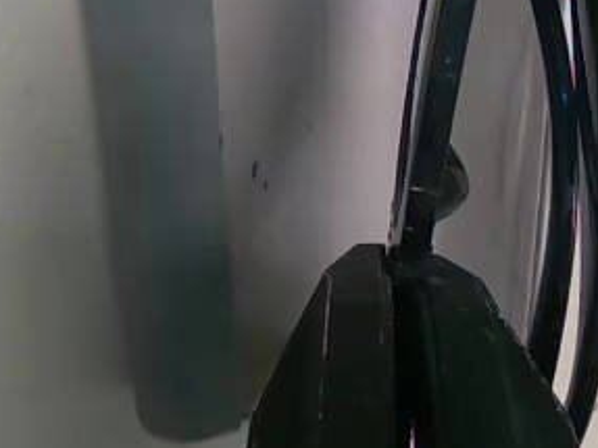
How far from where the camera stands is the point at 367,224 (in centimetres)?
21.7

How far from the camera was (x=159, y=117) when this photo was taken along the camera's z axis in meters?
0.15

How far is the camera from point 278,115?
0.19m

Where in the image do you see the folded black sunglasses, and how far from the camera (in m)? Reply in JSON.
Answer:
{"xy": [565, 23], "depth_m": 0.141}

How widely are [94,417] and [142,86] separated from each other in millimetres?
91

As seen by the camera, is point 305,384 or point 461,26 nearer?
point 305,384

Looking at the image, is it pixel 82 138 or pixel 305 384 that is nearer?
pixel 305 384

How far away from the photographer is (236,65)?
0.596ft

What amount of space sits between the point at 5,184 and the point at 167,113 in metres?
0.04

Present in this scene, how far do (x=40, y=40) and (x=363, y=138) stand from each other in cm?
8.1

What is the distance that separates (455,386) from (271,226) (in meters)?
0.12

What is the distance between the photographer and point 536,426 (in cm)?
8.5

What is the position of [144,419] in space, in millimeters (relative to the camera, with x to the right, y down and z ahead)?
(-37, 47, 200)

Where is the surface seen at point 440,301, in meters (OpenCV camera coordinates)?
(0.018, 0.010, 0.107)

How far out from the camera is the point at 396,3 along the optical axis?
0.648ft

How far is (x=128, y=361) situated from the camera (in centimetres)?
20.1

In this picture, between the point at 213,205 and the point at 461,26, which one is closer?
the point at 461,26

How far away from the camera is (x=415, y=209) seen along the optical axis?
0.400 ft
